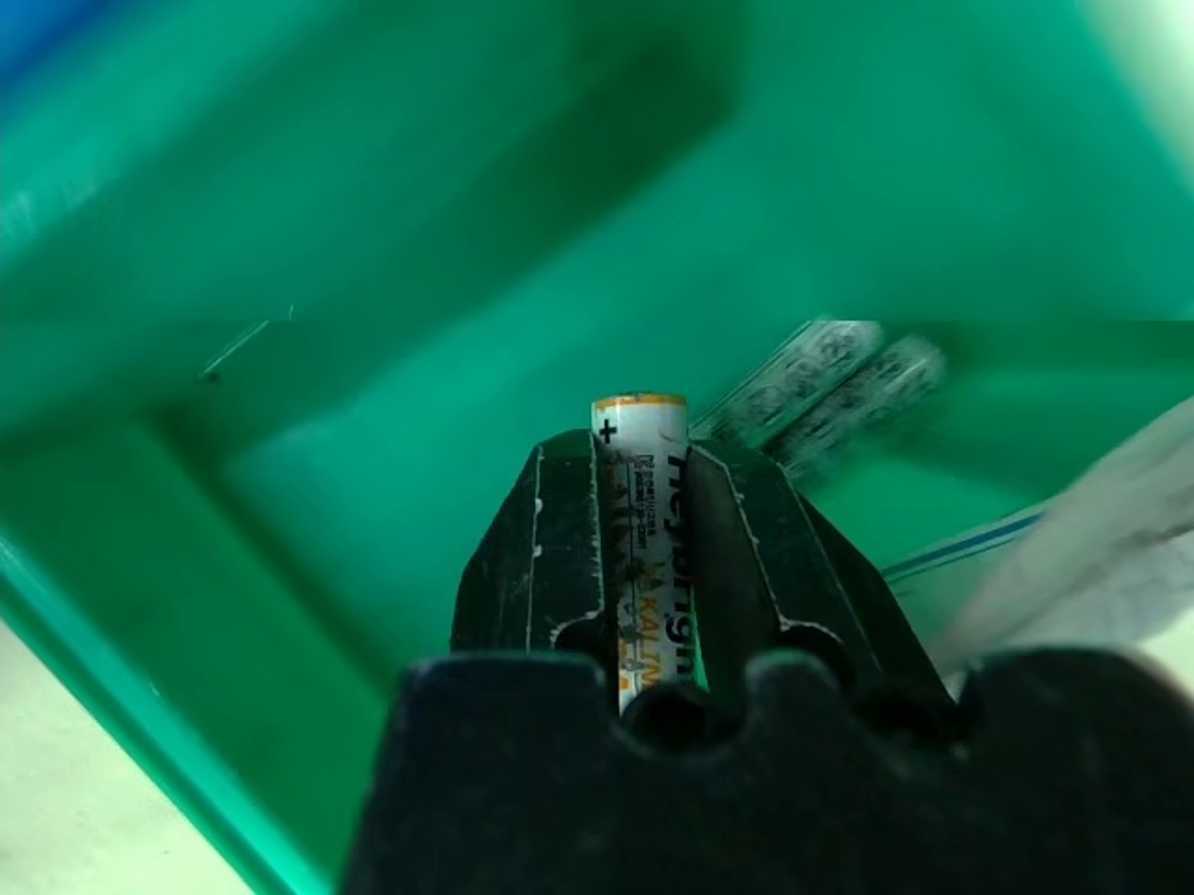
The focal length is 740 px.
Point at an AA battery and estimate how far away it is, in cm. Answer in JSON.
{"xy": [823, 353], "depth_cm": 12.9}
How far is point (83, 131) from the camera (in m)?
0.069
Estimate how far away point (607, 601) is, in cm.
6.5
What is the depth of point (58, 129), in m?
0.069
